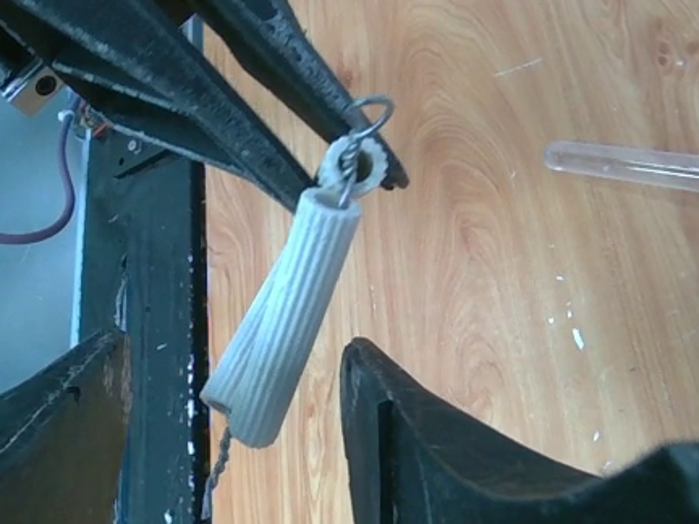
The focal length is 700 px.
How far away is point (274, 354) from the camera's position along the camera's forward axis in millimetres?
124

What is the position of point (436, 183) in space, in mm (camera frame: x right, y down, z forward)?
(41, -39, 350)

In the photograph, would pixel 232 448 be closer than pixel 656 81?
No

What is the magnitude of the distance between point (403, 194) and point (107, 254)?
0.25m

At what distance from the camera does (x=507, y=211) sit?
0.32 metres

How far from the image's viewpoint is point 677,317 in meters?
0.27

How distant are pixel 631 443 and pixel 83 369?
223 mm

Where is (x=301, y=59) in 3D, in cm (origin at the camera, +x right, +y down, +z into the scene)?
(-0.9, -3.8, 13.1)

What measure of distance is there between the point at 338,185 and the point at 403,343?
8.61 inches

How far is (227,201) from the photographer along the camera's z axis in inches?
17.16

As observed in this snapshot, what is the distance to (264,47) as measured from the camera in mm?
129

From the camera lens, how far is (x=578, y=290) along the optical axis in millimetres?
297

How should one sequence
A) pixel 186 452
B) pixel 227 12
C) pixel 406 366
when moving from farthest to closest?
1. pixel 186 452
2. pixel 406 366
3. pixel 227 12

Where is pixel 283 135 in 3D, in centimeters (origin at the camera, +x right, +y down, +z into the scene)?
(-4.1, -7.8, 42.3)

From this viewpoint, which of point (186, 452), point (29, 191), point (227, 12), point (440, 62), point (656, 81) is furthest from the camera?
point (29, 191)

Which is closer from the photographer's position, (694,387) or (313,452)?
(694,387)

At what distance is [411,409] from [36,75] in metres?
0.12

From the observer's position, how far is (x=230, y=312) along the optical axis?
16.13 inches

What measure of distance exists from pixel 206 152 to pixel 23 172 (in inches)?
20.84

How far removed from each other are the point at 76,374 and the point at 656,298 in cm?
23.4

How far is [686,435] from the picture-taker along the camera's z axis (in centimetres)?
26.2

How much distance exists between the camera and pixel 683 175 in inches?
11.17

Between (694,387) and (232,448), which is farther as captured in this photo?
(232,448)
